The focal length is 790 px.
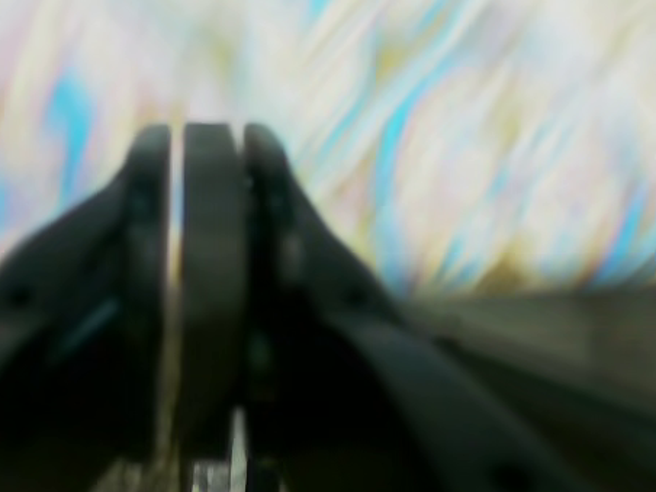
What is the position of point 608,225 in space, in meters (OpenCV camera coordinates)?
(0.082, -0.006, 0.253)

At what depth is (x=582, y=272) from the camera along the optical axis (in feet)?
0.825

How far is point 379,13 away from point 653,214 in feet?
0.357

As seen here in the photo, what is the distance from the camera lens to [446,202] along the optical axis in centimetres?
23.0

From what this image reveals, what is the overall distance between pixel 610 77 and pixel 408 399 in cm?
20.3

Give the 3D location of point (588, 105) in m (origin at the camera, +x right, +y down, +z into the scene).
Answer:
(0.075, -0.042, 0.248)

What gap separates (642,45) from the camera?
0.837ft

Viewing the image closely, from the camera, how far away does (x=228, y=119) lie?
200mm

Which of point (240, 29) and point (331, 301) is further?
point (240, 29)

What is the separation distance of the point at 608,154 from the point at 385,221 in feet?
0.253

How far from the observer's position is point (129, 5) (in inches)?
7.36

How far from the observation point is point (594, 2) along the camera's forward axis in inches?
9.72

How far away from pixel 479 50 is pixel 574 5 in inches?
1.39

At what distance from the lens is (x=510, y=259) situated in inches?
9.45

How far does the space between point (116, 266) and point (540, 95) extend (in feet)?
0.595

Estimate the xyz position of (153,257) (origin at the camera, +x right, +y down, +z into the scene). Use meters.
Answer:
(-0.021, 0.001, 0.091)

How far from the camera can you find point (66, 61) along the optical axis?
181 millimetres

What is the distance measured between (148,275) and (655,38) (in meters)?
0.216

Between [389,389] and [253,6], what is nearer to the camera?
[389,389]

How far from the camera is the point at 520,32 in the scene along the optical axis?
23.7 cm
